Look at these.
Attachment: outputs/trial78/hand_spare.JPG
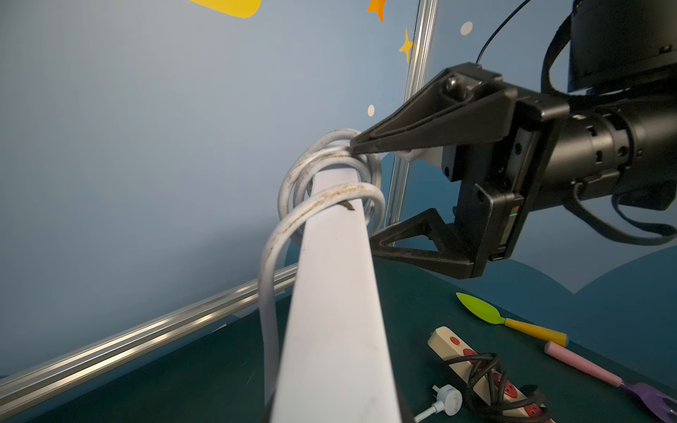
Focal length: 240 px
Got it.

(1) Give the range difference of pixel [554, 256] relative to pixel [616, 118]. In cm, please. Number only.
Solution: 38.1
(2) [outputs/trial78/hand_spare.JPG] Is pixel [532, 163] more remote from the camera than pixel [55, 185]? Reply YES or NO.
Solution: NO.
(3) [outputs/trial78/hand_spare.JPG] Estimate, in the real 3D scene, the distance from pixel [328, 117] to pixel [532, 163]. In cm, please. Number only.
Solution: 43.0
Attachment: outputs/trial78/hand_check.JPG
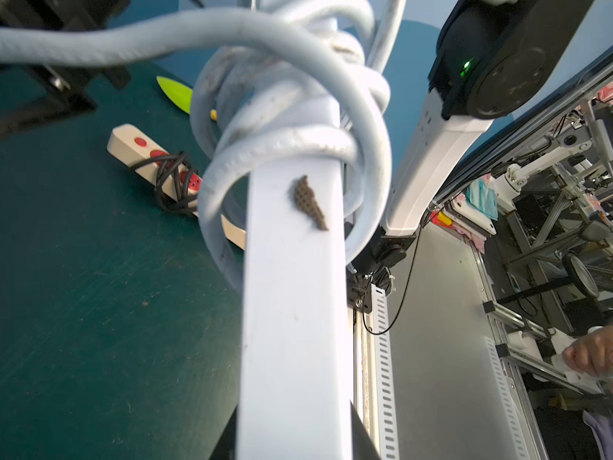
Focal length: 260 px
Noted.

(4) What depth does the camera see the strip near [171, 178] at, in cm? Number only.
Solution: 35.1
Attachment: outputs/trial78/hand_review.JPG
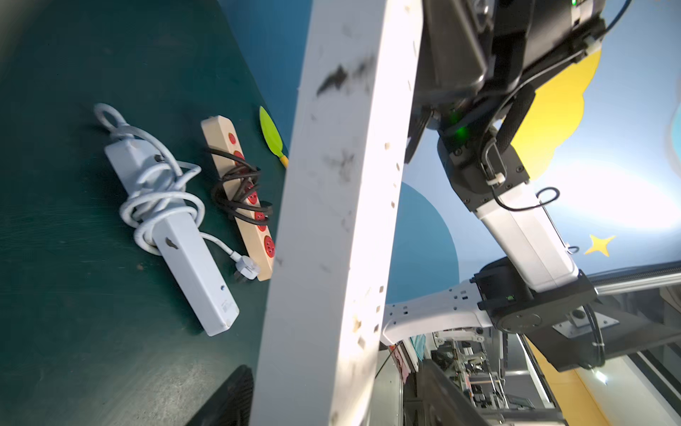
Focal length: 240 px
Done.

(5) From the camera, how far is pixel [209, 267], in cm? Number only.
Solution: 29.8
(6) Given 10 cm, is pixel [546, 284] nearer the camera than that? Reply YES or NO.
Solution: NO.
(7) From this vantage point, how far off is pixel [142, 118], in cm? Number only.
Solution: 31.4
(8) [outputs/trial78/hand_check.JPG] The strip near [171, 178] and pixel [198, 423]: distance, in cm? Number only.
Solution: 29.2
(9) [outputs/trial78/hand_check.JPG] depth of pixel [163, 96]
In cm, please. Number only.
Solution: 48.8
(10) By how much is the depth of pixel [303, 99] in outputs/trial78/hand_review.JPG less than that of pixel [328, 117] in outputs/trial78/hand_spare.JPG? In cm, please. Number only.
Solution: 43.4
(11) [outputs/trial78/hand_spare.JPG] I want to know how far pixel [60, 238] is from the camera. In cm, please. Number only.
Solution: 27.6
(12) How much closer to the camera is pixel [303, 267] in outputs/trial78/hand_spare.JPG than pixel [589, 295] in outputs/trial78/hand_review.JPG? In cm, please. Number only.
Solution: 23.1
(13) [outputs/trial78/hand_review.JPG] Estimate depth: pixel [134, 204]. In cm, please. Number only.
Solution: 23.3
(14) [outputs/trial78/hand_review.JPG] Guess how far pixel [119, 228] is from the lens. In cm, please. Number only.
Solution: 25.4
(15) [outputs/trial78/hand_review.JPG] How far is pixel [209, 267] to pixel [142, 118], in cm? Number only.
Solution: 20.1
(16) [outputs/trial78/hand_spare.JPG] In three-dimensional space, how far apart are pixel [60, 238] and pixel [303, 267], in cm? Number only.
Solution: 36.8
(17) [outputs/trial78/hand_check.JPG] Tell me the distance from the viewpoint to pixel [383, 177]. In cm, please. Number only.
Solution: 7.1
